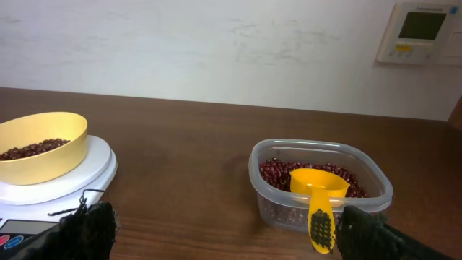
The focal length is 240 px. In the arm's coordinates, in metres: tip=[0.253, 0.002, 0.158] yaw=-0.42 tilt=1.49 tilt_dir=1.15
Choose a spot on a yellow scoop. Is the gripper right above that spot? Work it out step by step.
Yellow scoop: at (308, 186)
Spot straight below the gripper: below the image
Error right in the image ≈ 0.091 m
Error up in the image ≈ 0.129 m
Image right, in the arm's axes = (cos(yaw), sin(yaw)) = (cos(-0.42), sin(-0.42)) = (0.913, -0.408)
Image up, in the arm's axes = (-sin(yaw), cos(yaw)) = (0.408, 0.913)
Move = error right * image right + error up * image up = 0.091 * (0.913, -0.408) + 0.129 * (0.408, 0.913) = (0.136, 0.081) m
New position = tip + move = (0.253, 0.002) + (0.136, 0.081) = (0.389, 0.083) m
Length of the move = sqrt(0.136^2 + 0.081^2) = 0.158 m
Lined up (within 0.02 m)? 0.158 >= 0.02, so no
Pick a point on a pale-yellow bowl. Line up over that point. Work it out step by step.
Pale-yellow bowl: at (24, 131)
Spot straight below the gripper: below the image
Error right in the image ≈ -0.286 m
Error up in the image ≈ 0.217 m
Image right, in the arm's axes = (cos(yaw), sin(yaw)) = (cos(-0.42), sin(-0.42)) = (0.913, -0.408)
Image up, in the arm's axes = (-sin(yaw), cos(yaw)) = (0.408, 0.913)
Move = error right * image right + error up * image up = -0.286 * (0.913, -0.408) + 0.217 * (0.408, 0.913) = (-0.173, 0.315) m
New position = tip + move = (0.253, 0.002) + (-0.173, 0.315) = (0.080, 0.317) m
Length of the move = sqrt((-0.173)^2 + 0.315^2) = 0.359 m
Lined up to begin with (within 0.02 m)? 0.359 >= 0.02, so no
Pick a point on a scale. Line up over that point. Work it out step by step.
Scale: at (29, 201)
Spot straight below the gripper: below the image
Error right in the image ≈ -0.226 m
Error up in the image ≈ 0.127 m
Image right, in the arm's axes = (cos(yaw), sin(yaw)) = (cos(-0.42), sin(-0.42)) = (0.913, -0.408)
Image up, in the arm's axes = (-sin(yaw), cos(yaw)) = (0.408, 0.913)
Move = error right * image right + error up * image up = -0.226 * (0.913, -0.408) + 0.127 * (0.408, 0.913) = (-0.155, 0.208) m
New position = tip + move = (0.253, 0.002) + (-0.155, 0.208) = (0.098, 0.210) m
Length of the move = sqrt((-0.155)^2 + 0.208^2) = 0.259 m
Lined up to begin with (within 0.02 m)? 0.259 >= 0.02, so no
